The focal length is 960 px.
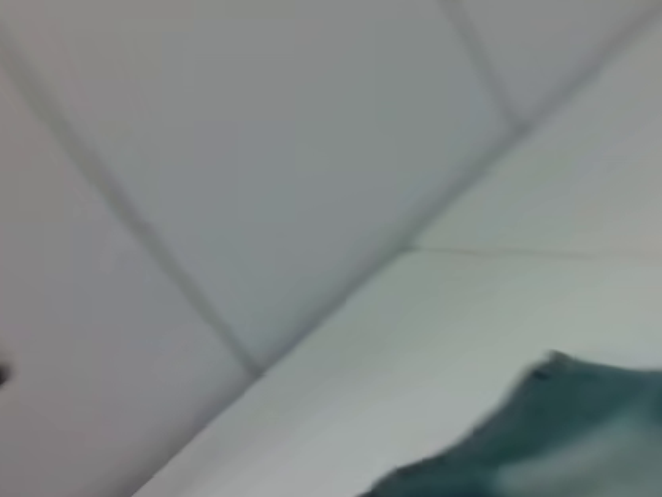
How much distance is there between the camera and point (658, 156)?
788mm

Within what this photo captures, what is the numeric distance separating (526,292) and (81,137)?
39.6 cm

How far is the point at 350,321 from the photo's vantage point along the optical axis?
89.9 cm

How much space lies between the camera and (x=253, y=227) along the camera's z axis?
917 mm

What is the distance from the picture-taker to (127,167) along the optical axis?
2.822 ft

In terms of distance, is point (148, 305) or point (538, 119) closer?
point (148, 305)

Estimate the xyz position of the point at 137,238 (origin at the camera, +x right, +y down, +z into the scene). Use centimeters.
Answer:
(-17.0, -0.8, 87.0)

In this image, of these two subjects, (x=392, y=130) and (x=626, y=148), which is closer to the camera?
(x=626, y=148)

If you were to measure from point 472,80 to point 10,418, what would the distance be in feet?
1.81

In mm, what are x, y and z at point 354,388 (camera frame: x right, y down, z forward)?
(19, 113, 775)

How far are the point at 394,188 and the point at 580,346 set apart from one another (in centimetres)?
39.4

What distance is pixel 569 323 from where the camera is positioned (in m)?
0.65

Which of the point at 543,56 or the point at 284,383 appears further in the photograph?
the point at 543,56

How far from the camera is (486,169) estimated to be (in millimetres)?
1022

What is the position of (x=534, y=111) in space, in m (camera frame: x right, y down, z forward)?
(0.221, -0.148, 1.041)

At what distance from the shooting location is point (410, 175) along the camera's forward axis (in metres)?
0.98

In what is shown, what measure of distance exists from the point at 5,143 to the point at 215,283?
0.702 ft

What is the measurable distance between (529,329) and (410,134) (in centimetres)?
35.3

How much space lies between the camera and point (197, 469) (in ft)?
2.73

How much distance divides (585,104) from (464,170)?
0.476 feet

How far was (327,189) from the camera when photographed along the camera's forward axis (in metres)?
0.94
